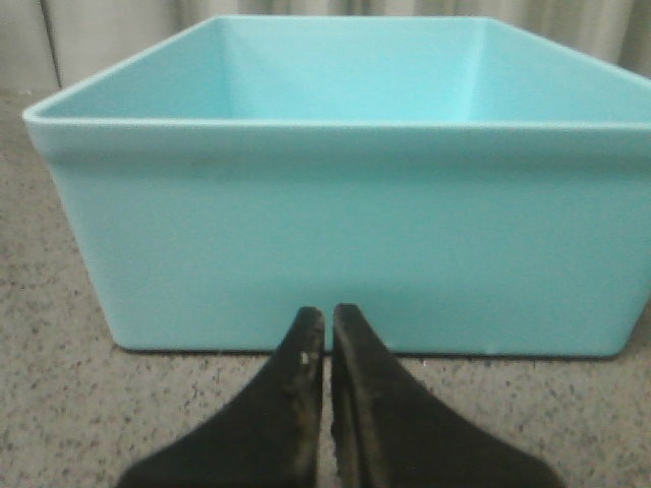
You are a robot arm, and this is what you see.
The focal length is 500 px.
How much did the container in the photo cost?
Can't tell from the photo
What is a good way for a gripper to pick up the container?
Pinch one wall at the rim
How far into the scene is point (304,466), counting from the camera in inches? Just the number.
2.1
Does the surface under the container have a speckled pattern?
Yes, the surface under the container is speckled.
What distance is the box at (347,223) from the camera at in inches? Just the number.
7.0
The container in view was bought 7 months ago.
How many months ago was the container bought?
The container was bought 7 months ago.
